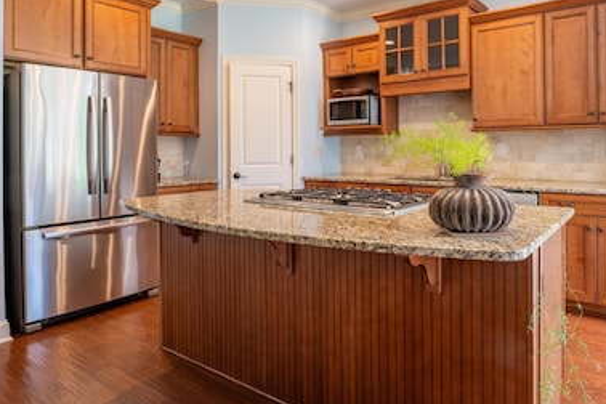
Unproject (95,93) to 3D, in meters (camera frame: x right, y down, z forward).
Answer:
(-1.48, -0.83, 3.40)

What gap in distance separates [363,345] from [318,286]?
31cm

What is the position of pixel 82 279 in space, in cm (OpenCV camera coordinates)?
(-152, 52, 351)

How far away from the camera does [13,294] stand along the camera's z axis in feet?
11.0

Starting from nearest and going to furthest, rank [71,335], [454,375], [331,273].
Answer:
[454,375] → [331,273] → [71,335]

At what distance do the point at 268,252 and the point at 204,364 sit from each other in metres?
0.90

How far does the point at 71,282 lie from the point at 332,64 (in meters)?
3.01

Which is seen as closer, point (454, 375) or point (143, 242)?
point (454, 375)

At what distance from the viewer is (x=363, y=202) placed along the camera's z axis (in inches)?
76.6

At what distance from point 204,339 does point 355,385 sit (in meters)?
1.04

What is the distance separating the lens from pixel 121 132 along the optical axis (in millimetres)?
3565

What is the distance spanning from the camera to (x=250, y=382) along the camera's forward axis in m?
2.33

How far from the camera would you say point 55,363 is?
2.84 m

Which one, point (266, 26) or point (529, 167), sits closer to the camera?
point (529, 167)

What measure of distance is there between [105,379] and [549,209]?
94.9 inches

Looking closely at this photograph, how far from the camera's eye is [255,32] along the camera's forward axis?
4398 millimetres

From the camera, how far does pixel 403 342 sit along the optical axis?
5.42ft

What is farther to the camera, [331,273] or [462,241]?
[331,273]

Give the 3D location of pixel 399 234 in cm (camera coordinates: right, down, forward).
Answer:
(32, 10, 133)

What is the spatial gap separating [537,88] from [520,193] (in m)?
0.91

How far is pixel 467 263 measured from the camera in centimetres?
143

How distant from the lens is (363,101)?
417cm

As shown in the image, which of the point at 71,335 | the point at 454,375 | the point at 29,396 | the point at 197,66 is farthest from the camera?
the point at 197,66
